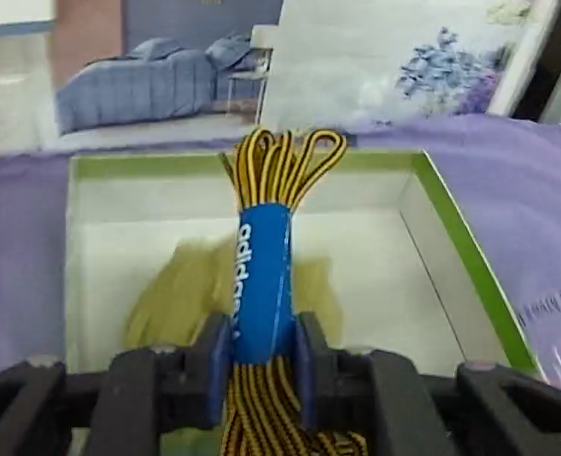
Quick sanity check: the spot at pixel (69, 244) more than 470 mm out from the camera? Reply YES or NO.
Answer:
NO
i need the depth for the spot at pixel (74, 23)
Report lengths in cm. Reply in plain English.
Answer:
Seen from the camera, the spot at pixel (74, 23) lies at a depth of 36.2 cm.
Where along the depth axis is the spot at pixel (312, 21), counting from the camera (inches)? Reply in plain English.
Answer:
The distance from the camera to the spot at pixel (312, 21) is 17.2 in.
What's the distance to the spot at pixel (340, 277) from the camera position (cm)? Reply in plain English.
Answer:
Looking through the camera, the spot at pixel (340, 277) is about 43.3 cm away.
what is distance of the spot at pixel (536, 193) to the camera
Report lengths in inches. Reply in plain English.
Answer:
The distance from the camera to the spot at pixel (536, 193) is 21.5 in.
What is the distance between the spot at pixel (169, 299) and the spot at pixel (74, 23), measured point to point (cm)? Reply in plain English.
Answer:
Measured in 3D, the distance from the spot at pixel (169, 299) to the spot at pixel (74, 23) is 21.7 cm.
